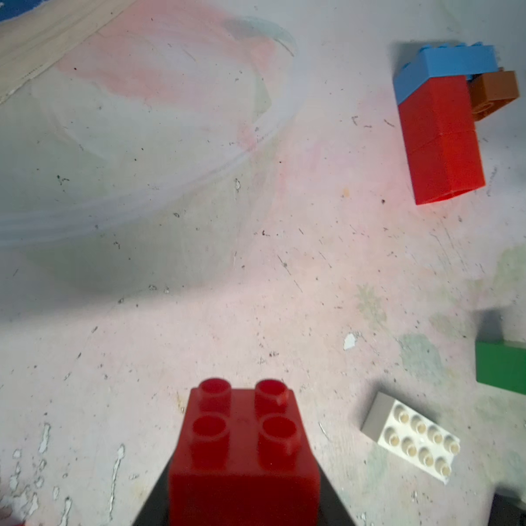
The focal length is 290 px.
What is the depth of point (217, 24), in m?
0.206
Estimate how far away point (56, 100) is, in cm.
18.3
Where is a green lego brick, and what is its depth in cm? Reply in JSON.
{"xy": [520, 367], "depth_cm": 21.3}
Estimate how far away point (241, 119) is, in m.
0.208
